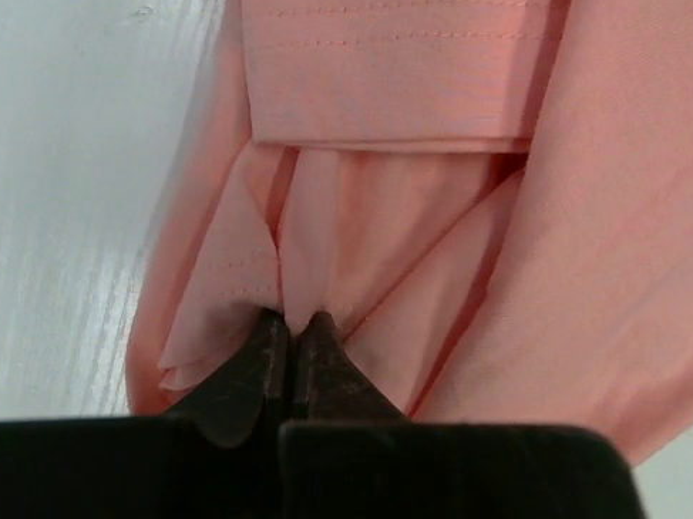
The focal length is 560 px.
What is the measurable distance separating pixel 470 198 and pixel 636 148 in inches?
1.44

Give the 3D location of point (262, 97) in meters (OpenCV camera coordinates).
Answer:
(-0.018, -0.036, 0.121)

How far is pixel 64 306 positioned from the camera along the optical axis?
0.473ft

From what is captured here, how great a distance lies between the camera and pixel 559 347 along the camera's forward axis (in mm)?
135

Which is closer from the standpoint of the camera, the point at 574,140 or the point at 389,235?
the point at 574,140

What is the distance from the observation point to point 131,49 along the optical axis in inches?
5.13

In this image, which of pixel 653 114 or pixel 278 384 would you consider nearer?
pixel 278 384

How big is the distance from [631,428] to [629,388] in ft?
0.052

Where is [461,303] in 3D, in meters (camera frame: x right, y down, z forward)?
(0.028, 0.011, 0.135)

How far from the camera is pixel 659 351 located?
0.149 meters

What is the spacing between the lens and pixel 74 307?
145 millimetres

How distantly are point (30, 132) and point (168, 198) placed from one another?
3.6cm

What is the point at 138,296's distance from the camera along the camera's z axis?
148 millimetres

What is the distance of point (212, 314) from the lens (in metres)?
0.131

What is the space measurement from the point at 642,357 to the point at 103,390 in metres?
0.146

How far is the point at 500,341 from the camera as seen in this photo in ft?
0.426

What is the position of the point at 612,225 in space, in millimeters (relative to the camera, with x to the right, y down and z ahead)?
(59, -8, 125)

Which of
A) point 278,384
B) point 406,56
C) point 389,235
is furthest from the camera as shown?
point 389,235

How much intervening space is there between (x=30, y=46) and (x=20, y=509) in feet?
0.418

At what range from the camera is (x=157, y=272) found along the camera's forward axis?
138mm

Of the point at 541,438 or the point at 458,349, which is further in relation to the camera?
the point at 458,349

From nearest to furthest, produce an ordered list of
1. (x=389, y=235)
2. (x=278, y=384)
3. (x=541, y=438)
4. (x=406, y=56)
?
(x=541, y=438) < (x=278, y=384) < (x=406, y=56) < (x=389, y=235)

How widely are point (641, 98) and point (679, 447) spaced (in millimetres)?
149
